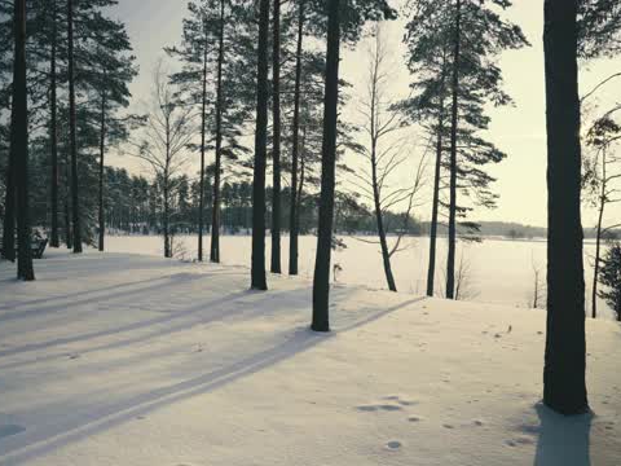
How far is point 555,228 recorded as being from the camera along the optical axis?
14.9ft

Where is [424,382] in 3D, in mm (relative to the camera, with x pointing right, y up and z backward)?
(1520, -1981, -5100)

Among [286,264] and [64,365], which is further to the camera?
[286,264]

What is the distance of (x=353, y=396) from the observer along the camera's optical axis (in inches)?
179

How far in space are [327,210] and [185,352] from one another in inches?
143

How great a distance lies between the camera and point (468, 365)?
5.88m

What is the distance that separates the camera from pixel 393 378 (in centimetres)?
521

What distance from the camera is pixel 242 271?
14.3 metres

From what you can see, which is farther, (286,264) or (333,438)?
(286,264)

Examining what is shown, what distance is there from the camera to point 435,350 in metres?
6.63

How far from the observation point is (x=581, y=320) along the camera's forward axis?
4491mm

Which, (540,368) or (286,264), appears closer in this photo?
(540,368)

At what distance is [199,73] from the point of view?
21.0 meters

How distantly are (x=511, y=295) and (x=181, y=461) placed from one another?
29.2 metres

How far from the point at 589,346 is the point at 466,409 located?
4.65m

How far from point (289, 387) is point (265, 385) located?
0.97ft

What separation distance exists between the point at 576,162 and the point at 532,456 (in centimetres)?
319

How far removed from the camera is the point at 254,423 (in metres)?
3.79

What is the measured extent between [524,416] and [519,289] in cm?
3025

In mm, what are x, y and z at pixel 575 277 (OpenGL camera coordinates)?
(3086, -521, -4461)

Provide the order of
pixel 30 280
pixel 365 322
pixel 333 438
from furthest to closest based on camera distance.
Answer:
pixel 30 280 > pixel 365 322 > pixel 333 438

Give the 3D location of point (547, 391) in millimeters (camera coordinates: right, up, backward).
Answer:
(2820, -1882, -4547)

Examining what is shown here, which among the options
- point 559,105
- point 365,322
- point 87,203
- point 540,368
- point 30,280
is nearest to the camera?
point 559,105
